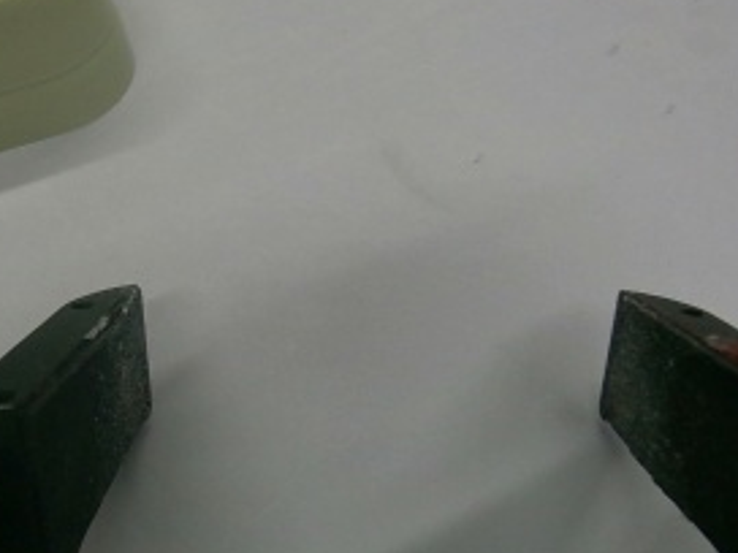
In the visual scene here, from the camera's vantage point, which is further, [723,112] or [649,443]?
[723,112]

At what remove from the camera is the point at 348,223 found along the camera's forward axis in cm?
12.3

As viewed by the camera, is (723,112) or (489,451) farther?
(723,112)

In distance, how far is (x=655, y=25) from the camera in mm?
166

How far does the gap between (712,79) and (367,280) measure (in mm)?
108

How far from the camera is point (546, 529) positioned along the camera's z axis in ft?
0.319

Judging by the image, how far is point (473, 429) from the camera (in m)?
0.104

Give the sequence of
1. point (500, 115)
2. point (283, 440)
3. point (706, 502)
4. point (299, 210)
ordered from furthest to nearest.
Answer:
point (500, 115) > point (299, 210) > point (283, 440) > point (706, 502)

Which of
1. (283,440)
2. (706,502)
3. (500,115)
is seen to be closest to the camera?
(706,502)

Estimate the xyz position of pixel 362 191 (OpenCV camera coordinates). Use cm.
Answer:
(-0.2, -1.8, 12.7)

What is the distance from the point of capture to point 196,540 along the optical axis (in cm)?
9.0

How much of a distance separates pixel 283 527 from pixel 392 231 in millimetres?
61

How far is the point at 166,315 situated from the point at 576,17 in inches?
5.27

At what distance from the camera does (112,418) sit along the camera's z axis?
0.249ft

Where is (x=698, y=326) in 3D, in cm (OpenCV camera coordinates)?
(4.3, 0.7, 8.0)

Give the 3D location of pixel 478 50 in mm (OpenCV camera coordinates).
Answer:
(28, -58, 154)

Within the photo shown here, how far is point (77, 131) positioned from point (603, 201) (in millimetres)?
118

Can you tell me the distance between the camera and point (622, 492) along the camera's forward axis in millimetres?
102

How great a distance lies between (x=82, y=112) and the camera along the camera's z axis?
126mm

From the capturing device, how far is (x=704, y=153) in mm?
144

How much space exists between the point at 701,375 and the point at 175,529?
78mm

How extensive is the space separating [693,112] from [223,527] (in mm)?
142

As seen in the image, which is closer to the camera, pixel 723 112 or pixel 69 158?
pixel 69 158
